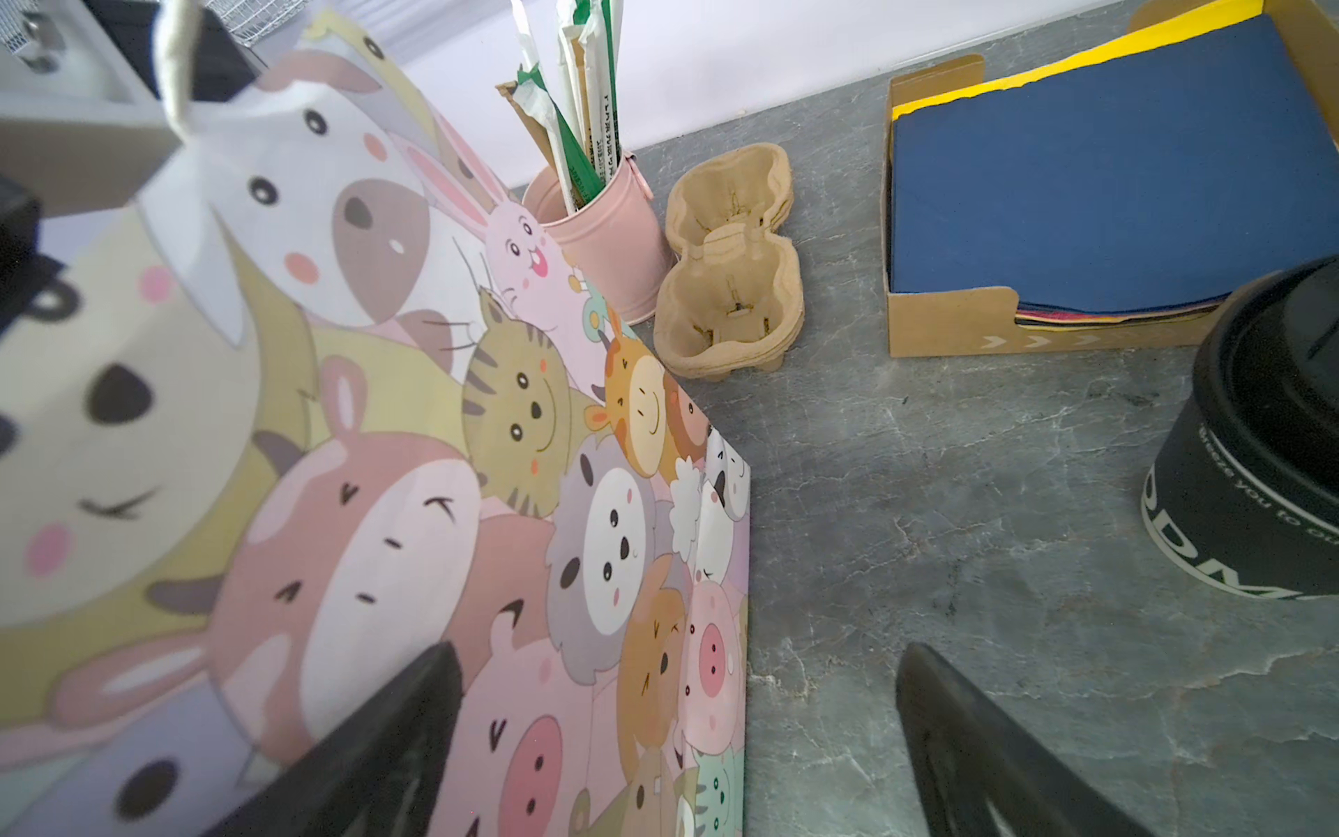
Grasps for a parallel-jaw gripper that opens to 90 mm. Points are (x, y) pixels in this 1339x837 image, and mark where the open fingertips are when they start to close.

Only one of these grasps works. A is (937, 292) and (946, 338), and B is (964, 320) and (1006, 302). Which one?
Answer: A

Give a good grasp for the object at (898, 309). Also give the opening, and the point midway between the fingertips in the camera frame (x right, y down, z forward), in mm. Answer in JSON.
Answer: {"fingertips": [[969, 280], [971, 347]], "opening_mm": 44, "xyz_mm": [162, -46, 260]}

